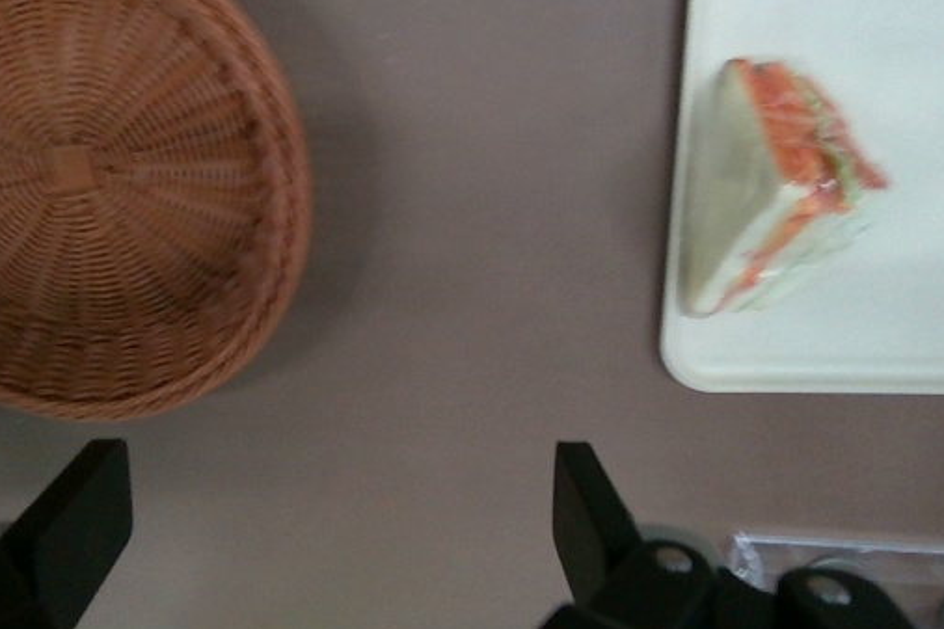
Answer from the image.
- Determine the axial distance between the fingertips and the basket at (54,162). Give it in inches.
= 11.2
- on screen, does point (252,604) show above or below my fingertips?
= below
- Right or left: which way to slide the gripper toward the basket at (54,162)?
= left
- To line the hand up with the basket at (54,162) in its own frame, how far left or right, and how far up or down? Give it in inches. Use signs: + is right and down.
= [-7.7, -1.6]
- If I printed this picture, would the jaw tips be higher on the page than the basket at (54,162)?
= no
